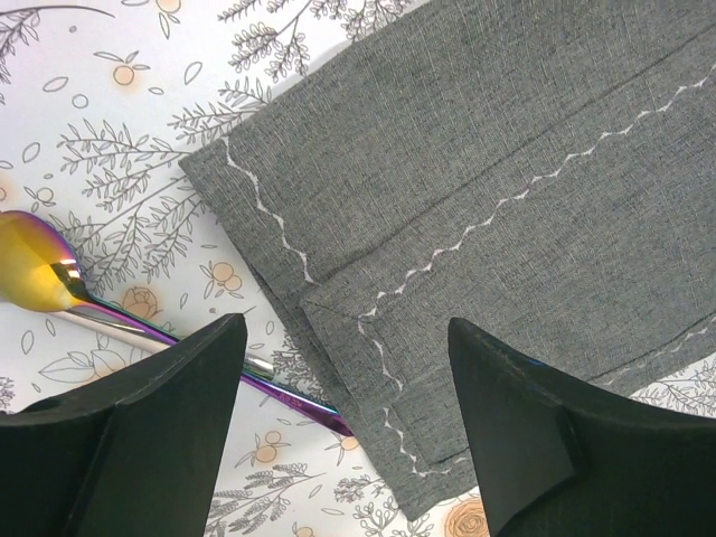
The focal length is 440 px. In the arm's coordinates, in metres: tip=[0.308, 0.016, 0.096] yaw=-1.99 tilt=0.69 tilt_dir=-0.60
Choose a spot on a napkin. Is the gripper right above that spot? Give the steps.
Napkin: at (496, 165)
Spot straight below the gripper: (330, 291)
Offset right in the image ≈ 0.088 m
Offset up in the image ≈ 0.057 m
Image right, in the arm's axes = (cos(yaw), sin(yaw)) = (cos(-1.99), sin(-1.99)) = (-0.407, -0.913)
Image up, in the arm's axes = (-sin(yaw), cos(yaw)) = (0.913, -0.407)
Move = offset right * image right + offset up * image up = 0.088 * (-0.407, -0.913) + 0.057 * (0.913, -0.407) = (0.016, -0.104) m
Target = tip + move = (0.308, 0.016) + (0.016, -0.104) = (0.324, -0.088) m
Length of the move = sqrt(0.016^2 + (-0.104)^2) = 0.105 m
Lined up (within 0.02 m)? 0.105 >= 0.02, so no
